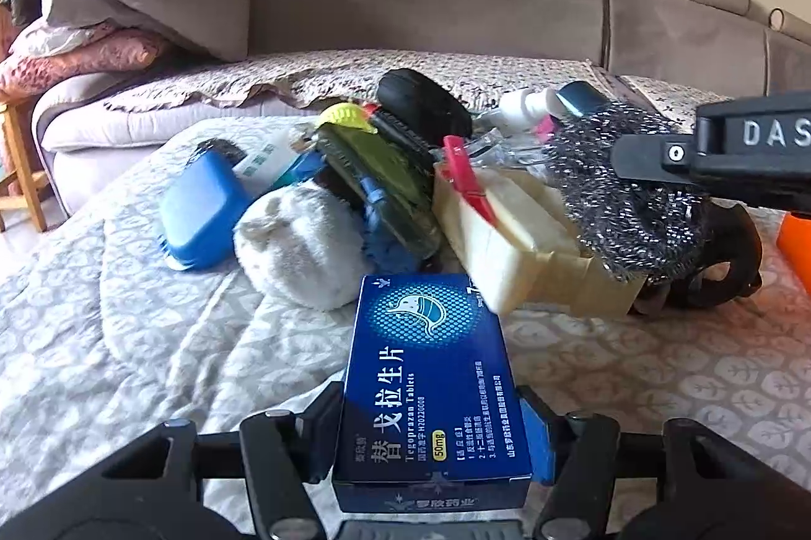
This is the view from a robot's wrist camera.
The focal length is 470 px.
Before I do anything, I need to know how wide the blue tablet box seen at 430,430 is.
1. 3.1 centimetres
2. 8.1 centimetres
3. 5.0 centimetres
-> 3
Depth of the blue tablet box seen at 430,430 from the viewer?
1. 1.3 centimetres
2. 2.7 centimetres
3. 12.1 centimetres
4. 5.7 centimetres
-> 3
